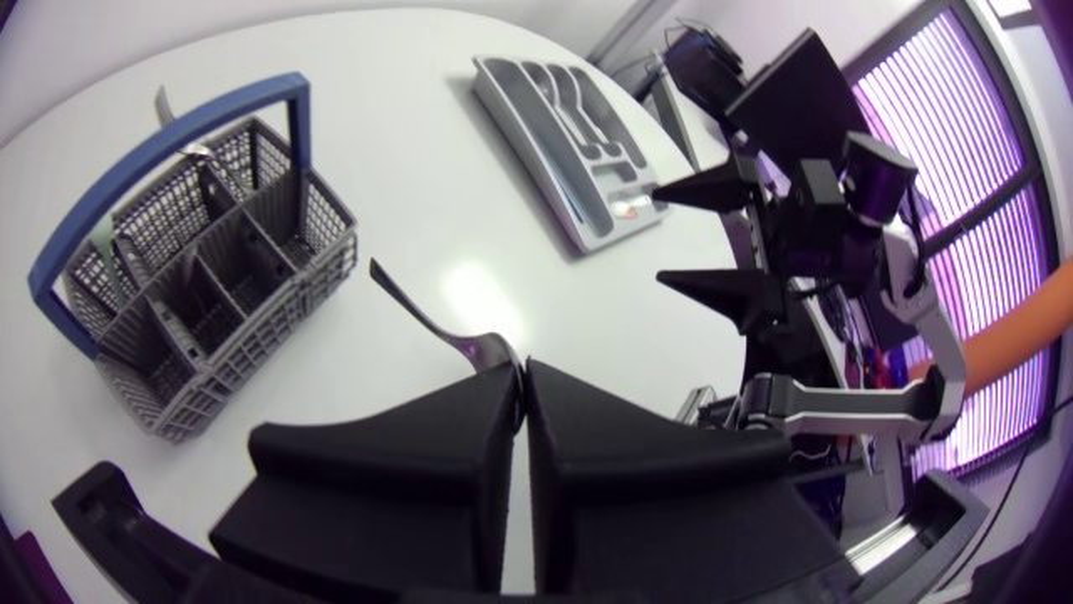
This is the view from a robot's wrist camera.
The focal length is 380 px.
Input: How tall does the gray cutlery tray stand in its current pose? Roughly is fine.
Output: 57 millimetres
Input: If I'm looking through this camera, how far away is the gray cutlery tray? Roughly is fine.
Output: 604 millimetres
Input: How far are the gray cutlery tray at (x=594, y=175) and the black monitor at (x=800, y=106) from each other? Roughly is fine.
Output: 952 millimetres
